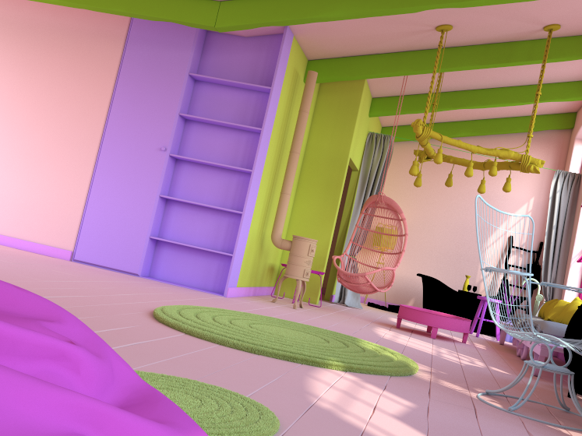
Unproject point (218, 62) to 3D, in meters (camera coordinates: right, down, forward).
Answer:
(-0.83, -1.80, 8.01)

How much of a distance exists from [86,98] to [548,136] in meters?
8.10

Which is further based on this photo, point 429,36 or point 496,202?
point 496,202

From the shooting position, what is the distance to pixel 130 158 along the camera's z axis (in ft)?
25.7

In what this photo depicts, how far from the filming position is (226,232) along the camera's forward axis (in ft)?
25.6

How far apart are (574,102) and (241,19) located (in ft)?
22.4

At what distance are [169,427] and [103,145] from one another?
7.10 metres

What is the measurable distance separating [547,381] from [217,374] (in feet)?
12.6

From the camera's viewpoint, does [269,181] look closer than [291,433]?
No

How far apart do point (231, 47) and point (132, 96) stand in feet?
4.16

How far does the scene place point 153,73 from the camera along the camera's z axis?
7.89 metres

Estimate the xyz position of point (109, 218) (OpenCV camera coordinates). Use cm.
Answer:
(-202, 0, 782)

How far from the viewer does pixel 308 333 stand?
5.25 meters

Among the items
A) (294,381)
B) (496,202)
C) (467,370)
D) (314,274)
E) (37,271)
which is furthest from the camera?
(496,202)

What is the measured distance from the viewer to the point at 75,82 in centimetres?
809

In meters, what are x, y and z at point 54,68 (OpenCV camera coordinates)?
(-2.74, -1.74, 8.17)

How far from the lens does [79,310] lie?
4.32m

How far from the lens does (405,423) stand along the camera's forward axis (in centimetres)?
300

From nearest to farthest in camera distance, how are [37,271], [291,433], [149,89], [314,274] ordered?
[291,433] < [37,271] < [149,89] < [314,274]

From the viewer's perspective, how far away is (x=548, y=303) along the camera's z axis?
8.40 meters

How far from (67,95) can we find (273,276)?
3.46 meters

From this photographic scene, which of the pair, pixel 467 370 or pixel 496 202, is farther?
pixel 496 202

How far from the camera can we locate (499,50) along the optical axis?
27.3 ft
